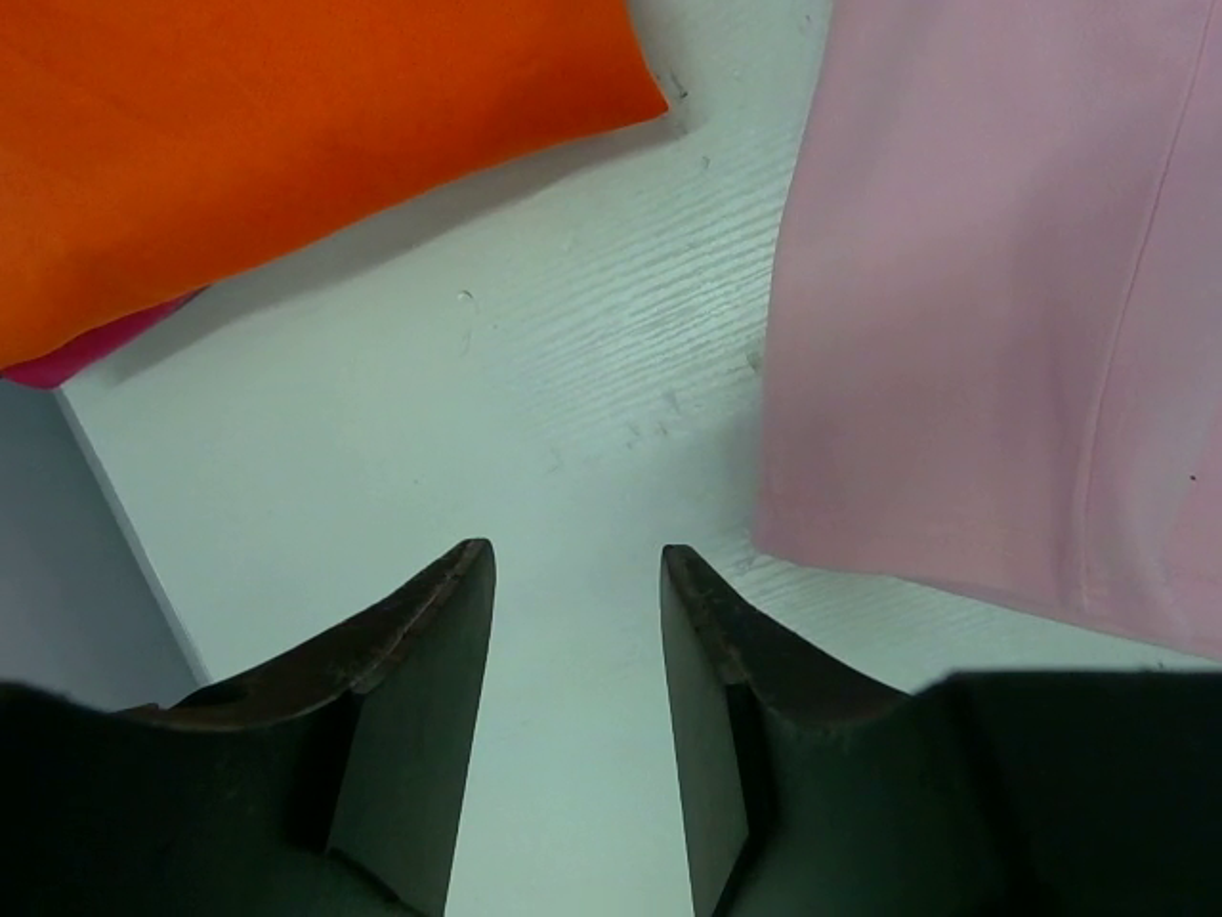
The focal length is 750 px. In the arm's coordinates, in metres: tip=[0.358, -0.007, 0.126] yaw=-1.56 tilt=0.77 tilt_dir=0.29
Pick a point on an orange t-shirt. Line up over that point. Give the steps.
Orange t-shirt: at (188, 142)
Spot straight below the gripper: (673, 472)
Offset right in the image ≈ -0.119 m
Offset up in the image ≈ 0.096 m
Image right, in the arm's axes = (cos(yaw), sin(yaw)) = (cos(-1.56), sin(-1.56)) = (0.011, -1.000)
Image up, in the arm's axes = (-sin(yaw), cos(yaw)) = (1.000, 0.011)
Move = offset right × image right + offset up × image up = -0.119 × (0.011, -1.000) + 0.096 × (1.000, 0.011) = (0.095, 0.120) m
Target = tip + move = (0.358, -0.007) + (0.095, 0.120) = (0.453, 0.113) m
Distance to move = √(0.095² + 0.120²) = 0.153 m
Lined up to begin with (within 0.02 m)? 0.153 ≥ 0.02, so no
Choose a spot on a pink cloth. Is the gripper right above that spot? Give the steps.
Pink cloth: at (995, 354)
Spot straight below the gripper: (673, 472)
Offset right in the image ≈ 0.096 m
Offset up in the image ≈ 0.041 m
Image right, in the arm's axes = (cos(yaw), sin(yaw)) = (cos(-1.56), sin(-1.56)) = (0.011, -1.000)
Image up, in the arm's axes = (-sin(yaw), cos(yaw)) = (1.000, 0.011)
Move = offset right × image right + offset up × image up = 0.096 × (0.011, -1.000) + 0.041 × (1.000, 0.011) = (0.042, -0.096) m
Target = tip + move = (0.358, -0.007) + (0.042, -0.096) = (0.400, -0.103) m
Distance to move = √(0.042² + (-0.096)²) = 0.105 m
Lined up (within 0.02 m)? 0.105 ≥ 0.02, so no
